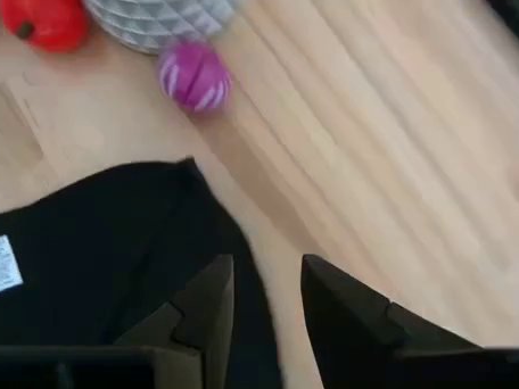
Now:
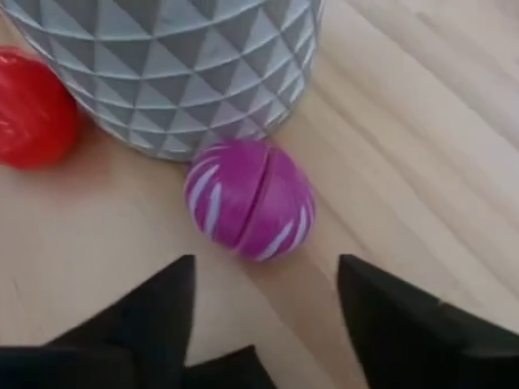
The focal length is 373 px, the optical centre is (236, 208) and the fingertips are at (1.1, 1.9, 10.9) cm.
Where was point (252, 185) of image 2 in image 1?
[194, 68]
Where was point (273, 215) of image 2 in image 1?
[204, 84]
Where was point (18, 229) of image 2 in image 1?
[49, 91]
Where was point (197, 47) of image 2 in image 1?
out of view
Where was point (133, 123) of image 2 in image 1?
[128, 27]
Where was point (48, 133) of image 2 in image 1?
[71, 29]
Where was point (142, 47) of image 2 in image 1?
out of view
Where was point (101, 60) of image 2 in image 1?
out of view
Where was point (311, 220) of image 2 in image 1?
[226, 90]
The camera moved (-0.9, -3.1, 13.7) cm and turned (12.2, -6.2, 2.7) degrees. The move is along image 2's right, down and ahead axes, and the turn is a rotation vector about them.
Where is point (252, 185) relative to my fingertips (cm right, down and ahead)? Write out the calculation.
In image 1: (194, 68)
Lens distortion: small
With the camera's turn undone = (194, 68) rotated by (-12.2, 6.2, -2.7) degrees = (231, 155)
Parallax in y = 155 − 185 = -30 px
Pixels from centre = 155 − 208 = -53 px
Depth = (focal length × move down − pixels from centre × move ahead) ÷ parallax = (373 × (-3.1) − (-53) × 13.7) ÷ (-30) = (-1156.3 − (-726.1)) ÷ (-30) = -430.2 ÷ (-30) = 14.3 cm
Right of the camera = (x − centre x) × depth ÷ focal length = (252 − 236) × 14.3 ÷ 373 = 0.6 cm
Down from the camera = (y − centre y) × depth ÷ focal length = (185 − 208) × 14.3 ÷ 373 = -0.9 cm
Offset = (right, down, depth) − fingertips = (0.6, -0.9, 14.3) − (1.1, 1.9, 10.9) = (-0.5, -2.8, 3.4) cm
Between the fingers? no
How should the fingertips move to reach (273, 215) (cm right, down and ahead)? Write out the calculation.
In image 1: (204, 84)
Lens distortion: small
With the camera's turn undone = (204, 84) rotated by (-12.2, 6.2, -2.7) degrees = (241, 169)
Parallax in y = 169 − 215 = -46 px
Pixels from centre = 169 − 208 = -39 px
Depth = (focal length × move down − pixels from centre × move ahead) ÷ parallax = (373 × (-3.1) − (-39) × 13.7) ÷ (-46) = (-1156.3 − (-534.3)) ÷ (-46) = -622 ÷ (-46) = 13.5 cm
Right of the camera = (x − centre x) × depth ÷ focal length = (273 − 236) × 13.5 ÷ 373 = 1.3 cm
Down from the camera = (y − centre y) × depth ÷ focal length = (215 − 208) × 13.5 ÷ 373 = 0.3 cm
Offset = (right, down, depth) − fingertips = (1.3, 0.3, 13.5) − (1.1, 1.9, 10.9) = (0.2, -1.6, 2.6) cm
Between the fingers? no
